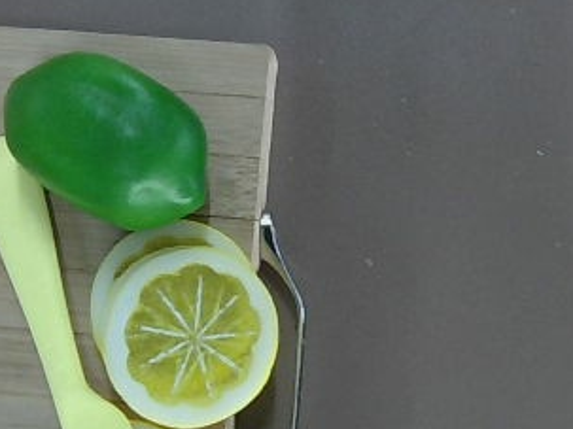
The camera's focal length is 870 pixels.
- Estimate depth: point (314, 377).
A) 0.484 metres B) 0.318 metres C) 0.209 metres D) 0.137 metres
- B) 0.318 metres
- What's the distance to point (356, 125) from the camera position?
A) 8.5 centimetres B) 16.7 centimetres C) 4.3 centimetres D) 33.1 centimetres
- D) 33.1 centimetres
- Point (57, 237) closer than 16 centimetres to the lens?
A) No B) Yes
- A) No
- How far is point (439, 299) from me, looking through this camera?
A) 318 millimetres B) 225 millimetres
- A) 318 millimetres
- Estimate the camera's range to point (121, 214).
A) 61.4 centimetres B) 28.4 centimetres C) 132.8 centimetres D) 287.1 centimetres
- B) 28.4 centimetres
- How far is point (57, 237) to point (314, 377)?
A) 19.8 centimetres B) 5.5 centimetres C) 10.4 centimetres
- C) 10.4 centimetres
